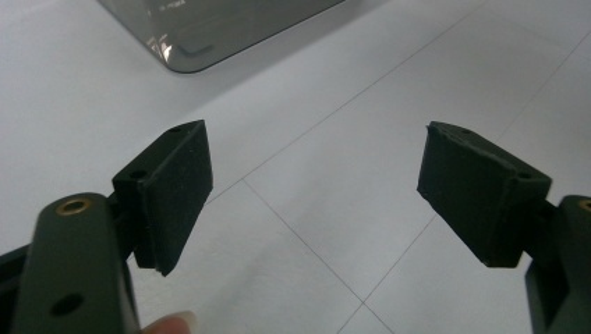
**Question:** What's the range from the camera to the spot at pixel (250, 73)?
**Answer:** The camera is separated from the spot at pixel (250, 73) by 22.9 centimeters.

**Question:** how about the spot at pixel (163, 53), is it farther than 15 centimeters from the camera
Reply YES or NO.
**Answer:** YES

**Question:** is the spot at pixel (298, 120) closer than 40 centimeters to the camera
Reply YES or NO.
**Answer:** YES

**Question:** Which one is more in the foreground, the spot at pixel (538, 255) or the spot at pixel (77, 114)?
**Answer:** The nearer to the camera, of the spot at pixel (538, 255) and the spot at pixel (77, 114), is the spot at pixel (538, 255).

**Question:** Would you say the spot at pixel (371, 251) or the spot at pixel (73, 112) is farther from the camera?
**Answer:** From the camera's viewpoint, the farther of the spot at pixel (371, 251) and the spot at pixel (73, 112) is the spot at pixel (73, 112).

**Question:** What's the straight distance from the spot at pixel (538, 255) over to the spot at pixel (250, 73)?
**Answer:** The estimated distance from the spot at pixel (250, 73) to the spot at pixel (538, 255) is 20.5 centimeters.

